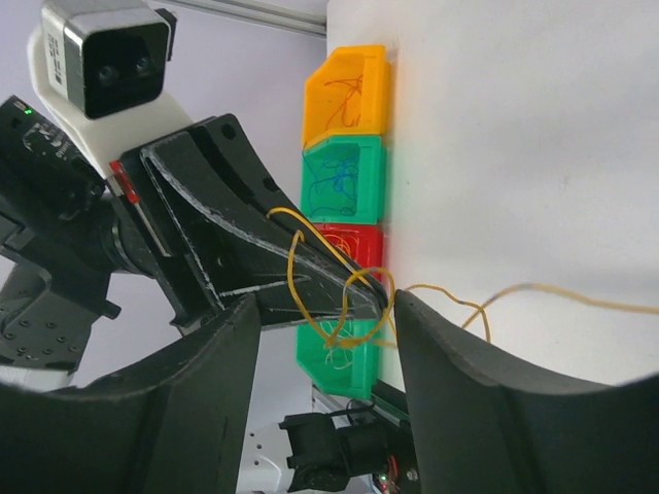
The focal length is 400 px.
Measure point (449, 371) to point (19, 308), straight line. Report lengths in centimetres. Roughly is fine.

Roughly 27 cm

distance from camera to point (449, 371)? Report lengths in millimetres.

Roughly 83 mm

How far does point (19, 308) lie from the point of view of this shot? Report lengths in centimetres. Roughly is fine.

Roughly 24 cm

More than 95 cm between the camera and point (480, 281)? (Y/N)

N

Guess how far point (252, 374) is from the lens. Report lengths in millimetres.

Roughly 132 mm

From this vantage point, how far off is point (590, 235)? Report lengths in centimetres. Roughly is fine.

Roughly 29 cm

